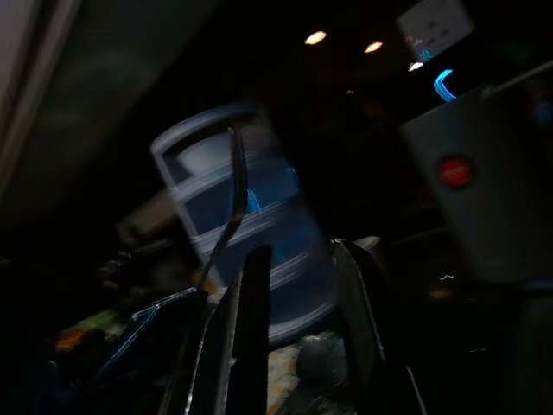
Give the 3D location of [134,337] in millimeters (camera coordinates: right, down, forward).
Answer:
(-79, 75, 188)

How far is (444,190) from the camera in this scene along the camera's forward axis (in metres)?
0.432

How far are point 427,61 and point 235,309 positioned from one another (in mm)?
566

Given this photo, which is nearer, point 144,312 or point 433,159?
point 144,312

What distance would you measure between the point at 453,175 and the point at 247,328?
42.3cm

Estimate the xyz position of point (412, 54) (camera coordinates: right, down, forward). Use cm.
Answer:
(20.8, -22.7, 54.2)

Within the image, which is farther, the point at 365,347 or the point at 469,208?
the point at 469,208

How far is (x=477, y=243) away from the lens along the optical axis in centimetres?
43.3

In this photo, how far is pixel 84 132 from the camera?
830 millimetres

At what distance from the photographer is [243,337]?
0.071 m

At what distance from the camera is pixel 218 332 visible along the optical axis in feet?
0.234

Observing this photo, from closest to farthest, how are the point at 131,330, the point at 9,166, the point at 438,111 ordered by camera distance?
the point at 131,330 < the point at 438,111 < the point at 9,166

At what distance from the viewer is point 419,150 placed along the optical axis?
0.436 metres

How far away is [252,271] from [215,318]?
16 mm

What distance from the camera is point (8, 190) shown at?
910 mm

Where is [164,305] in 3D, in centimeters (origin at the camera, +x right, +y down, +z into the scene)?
(-6.4, 5.9, 19.4)

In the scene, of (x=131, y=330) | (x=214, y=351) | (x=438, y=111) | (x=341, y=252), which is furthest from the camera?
(x=438, y=111)

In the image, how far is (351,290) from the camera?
86 mm

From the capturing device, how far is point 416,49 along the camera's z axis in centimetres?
53.7

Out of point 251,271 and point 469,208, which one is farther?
point 469,208

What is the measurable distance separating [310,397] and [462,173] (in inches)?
12.28

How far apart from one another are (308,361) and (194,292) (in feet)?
0.820

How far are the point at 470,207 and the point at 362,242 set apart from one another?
0.816 feet
